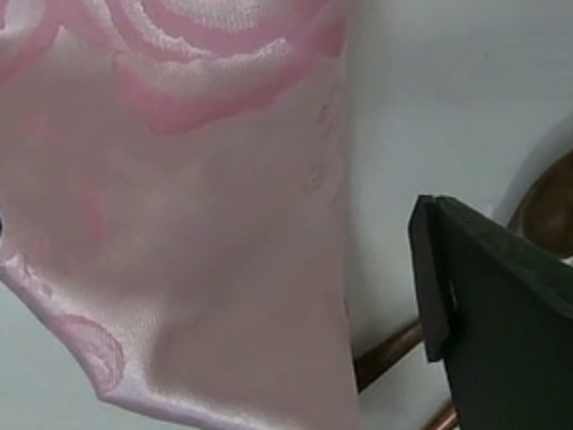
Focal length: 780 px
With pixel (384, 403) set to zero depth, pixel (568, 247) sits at -4.2 centimeters.
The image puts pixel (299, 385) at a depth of 24.6 centimeters.
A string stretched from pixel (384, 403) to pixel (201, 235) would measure 10.4 centimeters.
